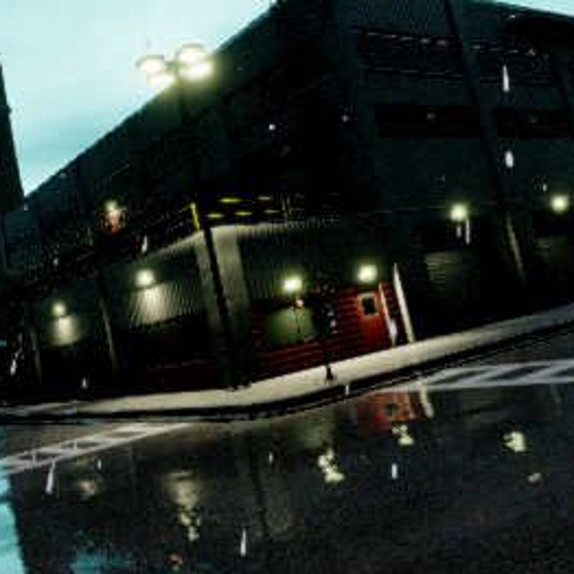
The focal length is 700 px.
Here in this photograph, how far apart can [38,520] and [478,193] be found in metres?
26.0

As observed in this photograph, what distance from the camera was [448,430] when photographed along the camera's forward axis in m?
10.5

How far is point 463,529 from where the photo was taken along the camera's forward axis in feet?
20.4

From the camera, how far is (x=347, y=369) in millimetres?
20653

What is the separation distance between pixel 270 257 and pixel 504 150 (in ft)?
51.1

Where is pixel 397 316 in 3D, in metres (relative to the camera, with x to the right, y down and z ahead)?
(3.81, 0.95, 26.67)

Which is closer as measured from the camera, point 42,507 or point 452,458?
point 452,458

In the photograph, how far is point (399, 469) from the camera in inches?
340

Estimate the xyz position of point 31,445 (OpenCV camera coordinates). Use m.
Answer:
(-6.69, 4.09, 17.95)

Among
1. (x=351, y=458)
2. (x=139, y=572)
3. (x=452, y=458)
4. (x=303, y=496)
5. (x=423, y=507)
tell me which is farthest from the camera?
(x=351, y=458)

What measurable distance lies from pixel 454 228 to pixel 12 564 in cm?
2572

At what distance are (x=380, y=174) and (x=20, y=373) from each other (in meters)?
20.8

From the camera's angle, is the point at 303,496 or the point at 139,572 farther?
the point at 303,496

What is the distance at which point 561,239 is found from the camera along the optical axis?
35.7m

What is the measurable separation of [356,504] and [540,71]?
1370 inches

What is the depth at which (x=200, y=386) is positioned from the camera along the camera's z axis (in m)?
23.3

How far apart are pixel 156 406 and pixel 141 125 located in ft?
76.8

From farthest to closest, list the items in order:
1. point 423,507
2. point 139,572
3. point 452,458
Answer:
point 452,458 → point 423,507 → point 139,572

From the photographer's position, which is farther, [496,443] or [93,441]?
[93,441]

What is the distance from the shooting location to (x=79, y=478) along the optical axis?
38.5 feet

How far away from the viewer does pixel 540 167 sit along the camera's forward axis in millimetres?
35096

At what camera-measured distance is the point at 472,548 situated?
18.9 feet

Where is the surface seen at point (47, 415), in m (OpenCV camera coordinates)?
(-8.63, 4.52, 24.59)
